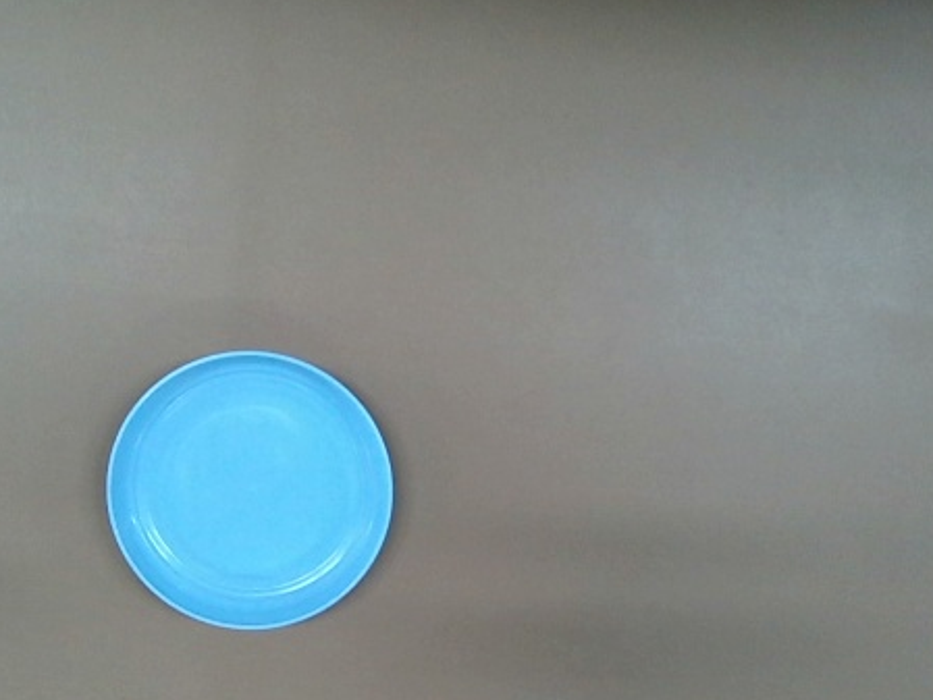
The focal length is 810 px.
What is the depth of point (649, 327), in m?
0.577
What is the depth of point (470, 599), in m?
0.602
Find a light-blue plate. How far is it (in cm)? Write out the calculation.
Pixel: (248, 466)
Endpoints: (109, 490), (391, 490)
Size in pixels = 391 − 109 = 282 px
True size ≈ 19.7 cm
Distance from the camera = focal length × true size / size in pixels = 810 × 19.7 / 282 = 56.6 cm
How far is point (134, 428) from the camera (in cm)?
55.4
